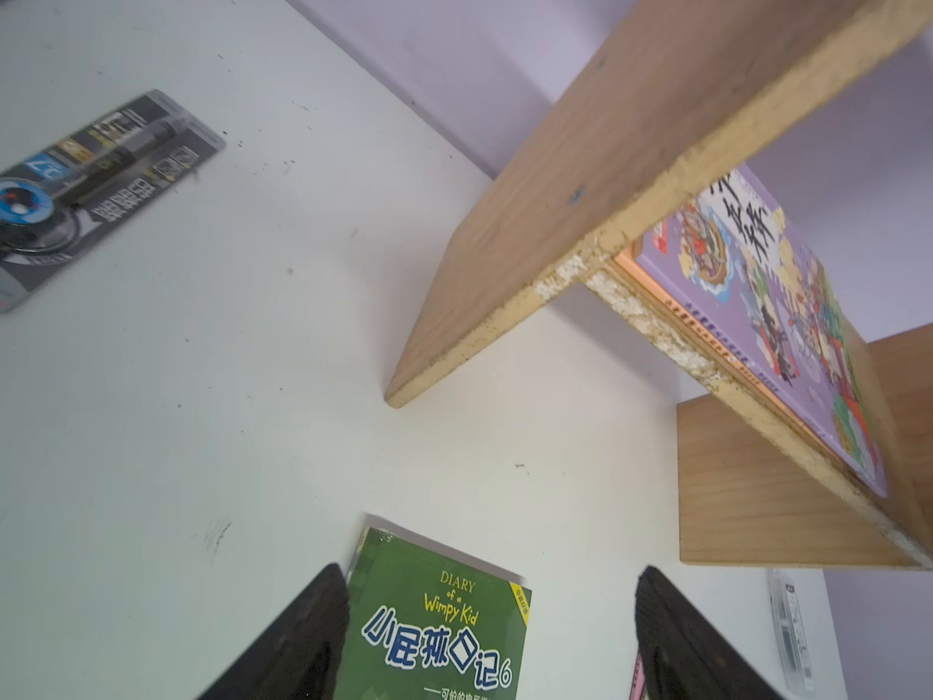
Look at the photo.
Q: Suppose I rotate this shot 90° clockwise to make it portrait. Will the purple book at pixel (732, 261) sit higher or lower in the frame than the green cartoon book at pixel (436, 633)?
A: lower
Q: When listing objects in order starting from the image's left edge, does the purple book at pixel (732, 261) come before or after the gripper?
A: after
